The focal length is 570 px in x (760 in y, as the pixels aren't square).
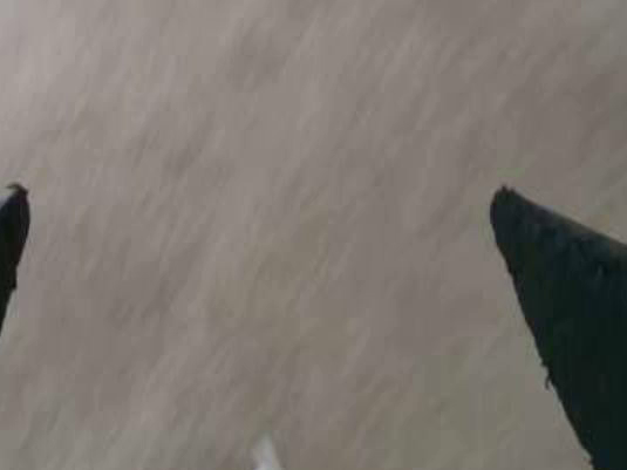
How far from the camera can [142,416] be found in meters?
0.36

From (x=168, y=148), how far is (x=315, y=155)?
13.6 cm

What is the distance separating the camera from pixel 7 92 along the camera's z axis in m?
0.59

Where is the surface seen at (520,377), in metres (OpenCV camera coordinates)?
(0.100, 0.053, 0.300)

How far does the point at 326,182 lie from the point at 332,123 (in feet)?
0.13

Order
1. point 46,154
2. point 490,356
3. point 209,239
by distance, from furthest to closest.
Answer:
point 46,154 > point 209,239 > point 490,356

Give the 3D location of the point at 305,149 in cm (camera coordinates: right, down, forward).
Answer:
(-0.9, -4.7, 41.0)

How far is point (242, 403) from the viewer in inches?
13.35

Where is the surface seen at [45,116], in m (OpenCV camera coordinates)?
(-0.282, -0.093, 0.545)

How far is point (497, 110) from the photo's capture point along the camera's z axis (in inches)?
14.69

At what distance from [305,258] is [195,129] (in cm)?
15.0

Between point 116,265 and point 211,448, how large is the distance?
151mm

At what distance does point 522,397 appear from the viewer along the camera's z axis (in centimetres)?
29.6

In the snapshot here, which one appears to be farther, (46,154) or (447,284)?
(46,154)

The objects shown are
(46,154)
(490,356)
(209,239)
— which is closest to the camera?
(490,356)

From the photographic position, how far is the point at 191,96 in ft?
1.57

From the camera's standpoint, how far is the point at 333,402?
0.32 metres

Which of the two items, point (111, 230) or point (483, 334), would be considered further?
point (111, 230)

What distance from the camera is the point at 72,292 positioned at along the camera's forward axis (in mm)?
423

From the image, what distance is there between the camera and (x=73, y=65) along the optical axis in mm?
571

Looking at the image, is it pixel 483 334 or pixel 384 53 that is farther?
pixel 384 53

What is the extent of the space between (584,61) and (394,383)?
19.1 centimetres

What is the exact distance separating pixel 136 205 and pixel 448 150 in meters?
0.24
